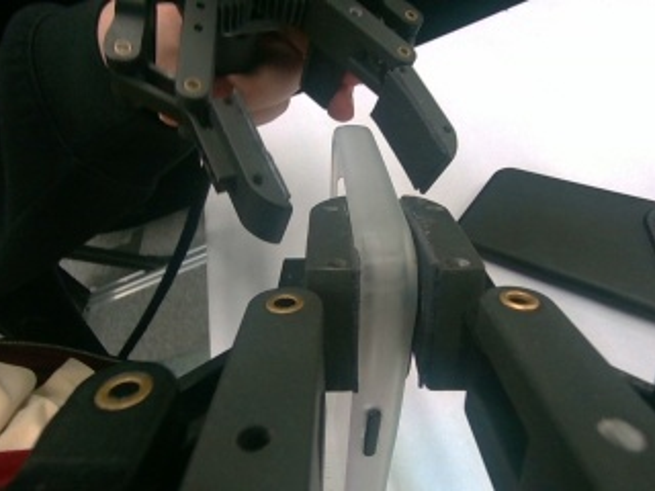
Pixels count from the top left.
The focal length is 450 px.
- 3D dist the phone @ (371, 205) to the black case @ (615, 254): 21 cm
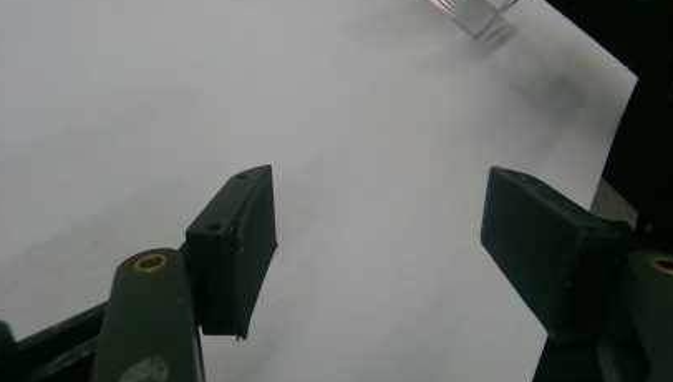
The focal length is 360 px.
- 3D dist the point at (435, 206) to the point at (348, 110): 8 cm
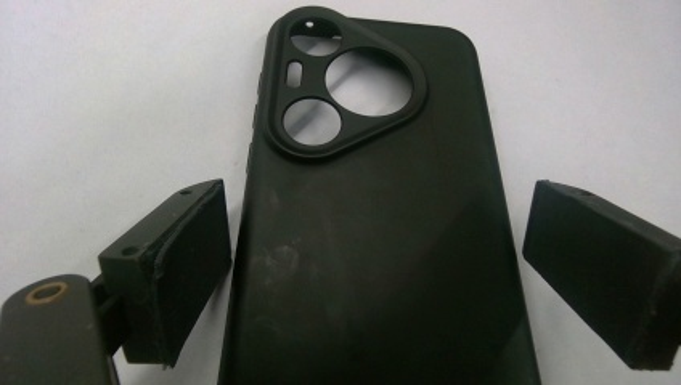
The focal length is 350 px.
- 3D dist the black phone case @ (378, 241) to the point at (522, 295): 4 cm
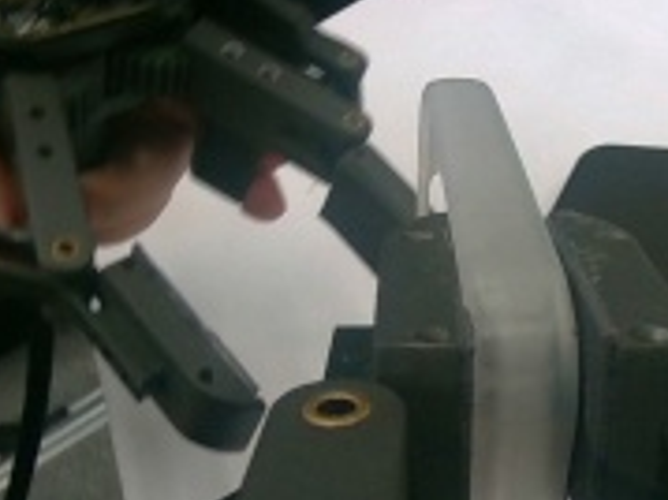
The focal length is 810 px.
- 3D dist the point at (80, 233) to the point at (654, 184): 22 cm
